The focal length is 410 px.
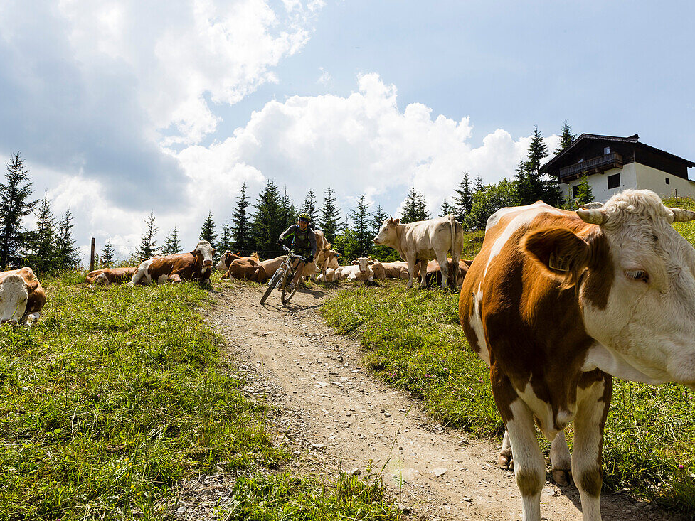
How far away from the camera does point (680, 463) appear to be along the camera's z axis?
3.53 metres

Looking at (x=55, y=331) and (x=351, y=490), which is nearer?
(x=351, y=490)

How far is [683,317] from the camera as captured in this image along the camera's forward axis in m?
1.86

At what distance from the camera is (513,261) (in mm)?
2909

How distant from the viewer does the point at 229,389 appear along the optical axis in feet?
16.1

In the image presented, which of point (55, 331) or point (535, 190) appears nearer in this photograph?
point (55, 331)

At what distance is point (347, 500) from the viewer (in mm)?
3187

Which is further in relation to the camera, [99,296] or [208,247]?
[208,247]

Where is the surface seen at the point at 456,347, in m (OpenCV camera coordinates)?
(1.73, 1.39, 6.69)

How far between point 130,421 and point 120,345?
2373mm

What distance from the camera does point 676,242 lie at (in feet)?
6.53

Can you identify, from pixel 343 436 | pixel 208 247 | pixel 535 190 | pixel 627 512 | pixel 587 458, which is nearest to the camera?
pixel 587 458

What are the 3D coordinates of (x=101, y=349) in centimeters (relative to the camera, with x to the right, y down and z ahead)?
(-341, 123, 560)

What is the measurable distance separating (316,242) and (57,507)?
975 cm

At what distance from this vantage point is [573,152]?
45.6 metres

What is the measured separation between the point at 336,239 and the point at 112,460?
40.8m

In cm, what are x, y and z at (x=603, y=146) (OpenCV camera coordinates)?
(2601, -1157, 4312)

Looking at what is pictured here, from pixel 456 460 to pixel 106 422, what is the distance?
133 inches

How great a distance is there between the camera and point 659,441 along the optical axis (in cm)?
389

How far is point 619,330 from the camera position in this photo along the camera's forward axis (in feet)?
6.72

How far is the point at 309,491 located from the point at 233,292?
32.7 ft

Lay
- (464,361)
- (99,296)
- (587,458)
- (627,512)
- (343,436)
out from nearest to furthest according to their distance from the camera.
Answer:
(587,458) → (627,512) → (343,436) → (464,361) → (99,296)

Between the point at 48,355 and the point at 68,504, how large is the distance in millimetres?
3152
